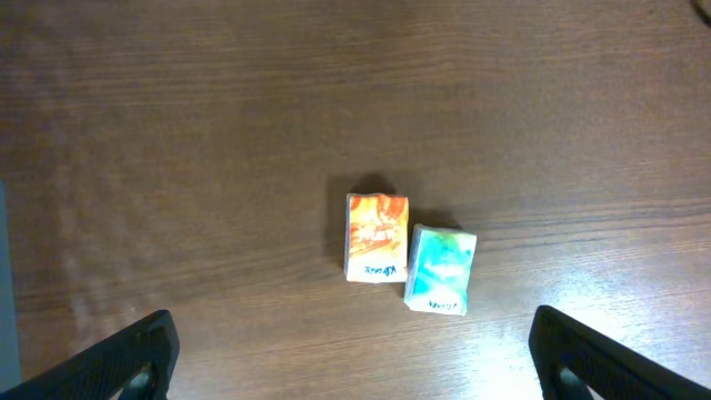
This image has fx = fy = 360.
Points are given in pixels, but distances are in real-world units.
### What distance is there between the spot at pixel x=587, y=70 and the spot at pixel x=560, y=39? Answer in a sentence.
The estimated distance from the spot at pixel x=560, y=39 to the spot at pixel x=587, y=70 is 1.6 inches.

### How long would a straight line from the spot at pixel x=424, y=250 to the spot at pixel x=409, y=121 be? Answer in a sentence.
Between the spot at pixel x=424, y=250 and the spot at pixel x=409, y=121, the distance is 4.7 inches.

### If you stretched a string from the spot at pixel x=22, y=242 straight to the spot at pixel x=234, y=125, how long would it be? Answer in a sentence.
A string stretched from the spot at pixel x=22, y=242 to the spot at pixel x=234, y=125 would measure 8.2 inches.

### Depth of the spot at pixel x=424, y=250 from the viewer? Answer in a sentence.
The spot at pixel x=424, y=250 is at a depth of 12.3 inches.

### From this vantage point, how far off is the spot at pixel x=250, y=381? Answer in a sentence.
From where the picture was taken, the spot at pixel x=250, y=381 is about 13.1 inches away.

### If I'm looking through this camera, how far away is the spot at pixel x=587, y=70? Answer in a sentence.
The spot at pixel x=587, y=70 is at a depth of 13.9 inches.

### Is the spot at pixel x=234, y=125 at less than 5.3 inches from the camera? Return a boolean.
False

